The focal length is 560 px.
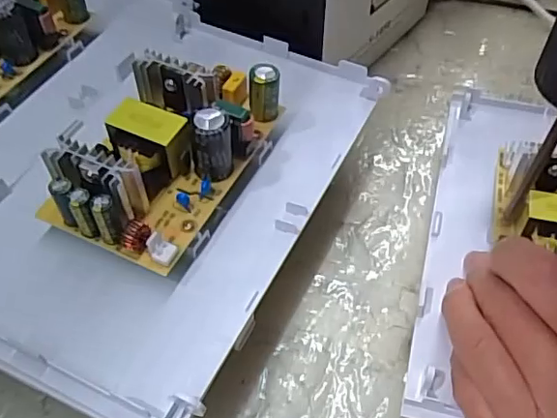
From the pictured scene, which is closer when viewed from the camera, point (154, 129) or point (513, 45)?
point (154, 129)

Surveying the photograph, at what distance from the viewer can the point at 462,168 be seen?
0.996ft

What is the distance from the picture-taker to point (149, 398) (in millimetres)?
184

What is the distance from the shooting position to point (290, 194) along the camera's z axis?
238 mm

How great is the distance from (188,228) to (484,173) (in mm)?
171

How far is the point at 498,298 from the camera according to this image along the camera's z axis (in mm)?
209

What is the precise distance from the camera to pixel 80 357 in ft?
0.63

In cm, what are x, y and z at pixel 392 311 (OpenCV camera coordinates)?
(5.2, 4.7, 25.0)

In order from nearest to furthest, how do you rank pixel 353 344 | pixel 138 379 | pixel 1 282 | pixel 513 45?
1. pixel 138 379
2. pixel 1 282
3. pixel 353 344
4. pixel 513 45

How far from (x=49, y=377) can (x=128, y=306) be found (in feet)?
0.12

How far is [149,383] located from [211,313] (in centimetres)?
3.4

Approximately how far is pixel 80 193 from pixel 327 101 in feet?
0.43

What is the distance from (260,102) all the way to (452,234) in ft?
0.38

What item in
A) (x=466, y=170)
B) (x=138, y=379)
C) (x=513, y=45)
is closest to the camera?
(x=138, y=379)

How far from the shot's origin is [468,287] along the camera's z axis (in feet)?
0.77

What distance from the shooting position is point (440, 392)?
0.22m

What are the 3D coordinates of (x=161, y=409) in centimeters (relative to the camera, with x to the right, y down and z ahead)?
(-3.9, 6.7, 18.1)

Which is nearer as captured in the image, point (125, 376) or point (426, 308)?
point (125, 376)

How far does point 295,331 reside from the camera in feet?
0.80

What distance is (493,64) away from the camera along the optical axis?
1.169 feet

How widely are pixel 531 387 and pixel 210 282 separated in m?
0.12

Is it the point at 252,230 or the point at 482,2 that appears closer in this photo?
the point at 252,230

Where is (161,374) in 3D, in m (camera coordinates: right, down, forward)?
(-0.041, 0.058, 0.190)
